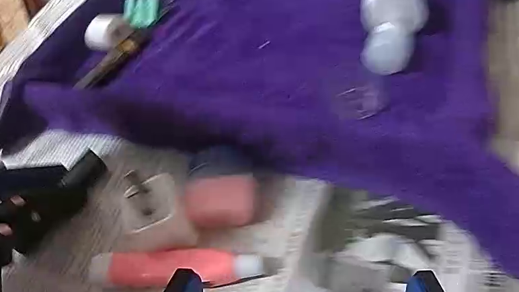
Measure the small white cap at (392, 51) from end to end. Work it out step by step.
True span ≈ 2.6 cm
Edge pixels: (366, 42), (409, 58)
Span in pixels = √((409 − 366)² + (58 − 42)²) = 46 px
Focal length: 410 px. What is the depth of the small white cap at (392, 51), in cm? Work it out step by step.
Depth = focal length × true span / span in pixels = 410 × 2.6 / 46 = 23.2 cm
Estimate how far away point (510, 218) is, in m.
0.14
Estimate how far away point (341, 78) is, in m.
0.23
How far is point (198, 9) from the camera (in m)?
0.32
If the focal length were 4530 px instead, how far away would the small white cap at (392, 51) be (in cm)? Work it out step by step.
Depth = focal length × true span / span in pixels = 4530 × 2.6 / 46 = 256.0 cm
